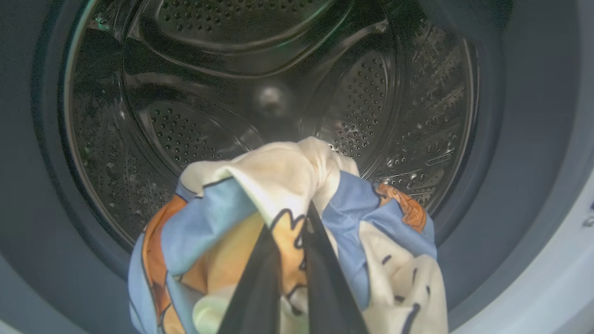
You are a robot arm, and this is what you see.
Operator: Looking at this photo, what's the depth of point column 86, row 193?
Robot: The camera is 6 inches from point column 86, row 193.
Operator: Depth of point column 255, row 130 from the viewer?
Robot: 19 inches from the camera.
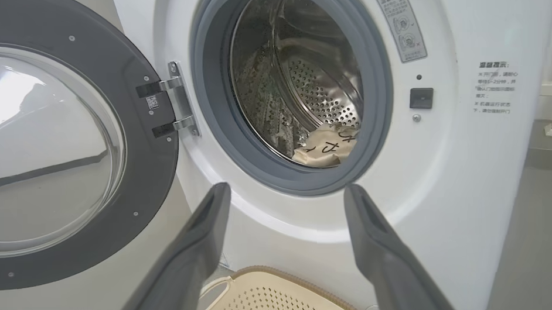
Operator: Looking at this photo, what's the depth of point column 318, row 259?
Robot: The camera is 20 inches from point column 318, row 259.
Operator: Depth of the grey-blue gasket seen at column 209, row 93 from the viewer?
Robot: 20 inches from the camera.
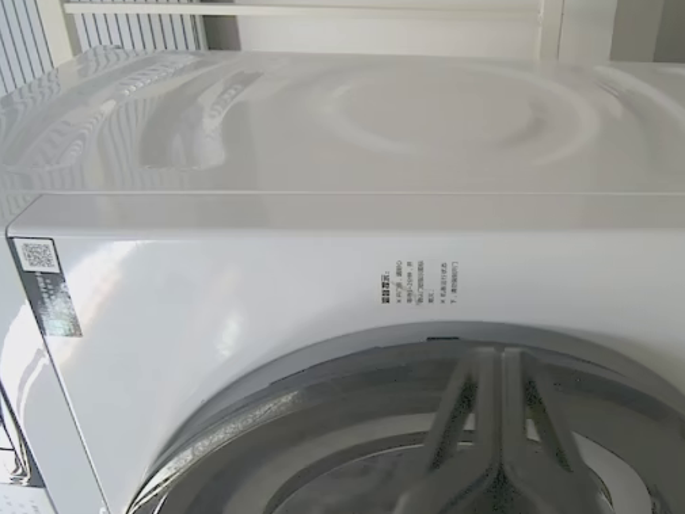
Operator: Looking at this photo, what's the depth of point column 528, row 223?
Robot: The camera is 16 inches from point column 528, row 223.
Operator: Depth of point column 448, row 145 from the viewer?
Robot: 20 inches from the camera.
